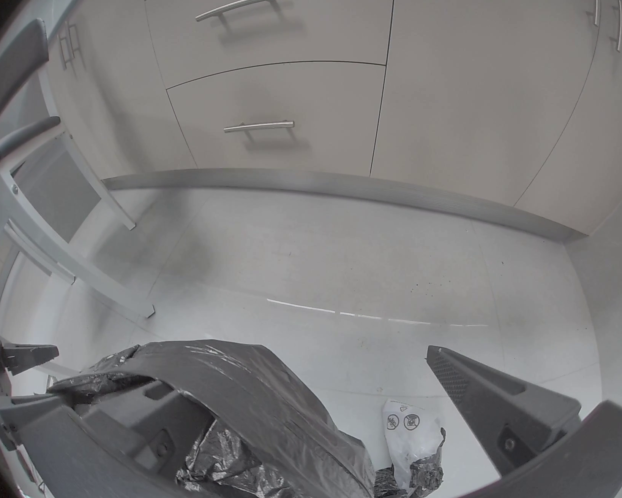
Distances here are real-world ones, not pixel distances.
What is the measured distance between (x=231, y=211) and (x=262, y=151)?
0.204 meters

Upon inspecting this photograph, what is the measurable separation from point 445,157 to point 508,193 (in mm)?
199

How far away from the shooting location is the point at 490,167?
29.2 cm

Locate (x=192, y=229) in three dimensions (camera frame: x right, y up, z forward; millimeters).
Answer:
(-333, 54, 512)

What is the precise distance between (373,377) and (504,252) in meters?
0.489

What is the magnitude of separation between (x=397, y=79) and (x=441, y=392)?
53.2 cm

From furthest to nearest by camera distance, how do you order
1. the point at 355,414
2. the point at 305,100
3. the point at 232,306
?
1. the point at 232,306
2. the point at 305,100
3. the point at 355,414

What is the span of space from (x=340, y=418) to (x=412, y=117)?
52.2 centimetres

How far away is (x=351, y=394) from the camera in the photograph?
0.269m

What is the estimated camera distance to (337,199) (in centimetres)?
53.6

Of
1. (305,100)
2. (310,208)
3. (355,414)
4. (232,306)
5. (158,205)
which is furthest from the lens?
(158,205)

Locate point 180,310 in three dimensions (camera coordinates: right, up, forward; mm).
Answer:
(-283, -130, 375)

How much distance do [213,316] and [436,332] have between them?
0.436 meters

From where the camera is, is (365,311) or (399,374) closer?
(399,374)

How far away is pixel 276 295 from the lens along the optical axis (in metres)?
0.383

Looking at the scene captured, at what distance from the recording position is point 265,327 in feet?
1.138

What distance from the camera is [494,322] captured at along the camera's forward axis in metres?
0.296

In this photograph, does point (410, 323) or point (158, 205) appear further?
point (158, 205)

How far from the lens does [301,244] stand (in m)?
0.453

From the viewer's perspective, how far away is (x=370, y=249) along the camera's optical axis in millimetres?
431

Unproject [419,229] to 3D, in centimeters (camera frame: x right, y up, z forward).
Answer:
(27.6, 5.0, 45.6)

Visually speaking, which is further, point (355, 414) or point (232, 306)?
point (232, 306)

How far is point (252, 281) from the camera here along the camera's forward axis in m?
0.406
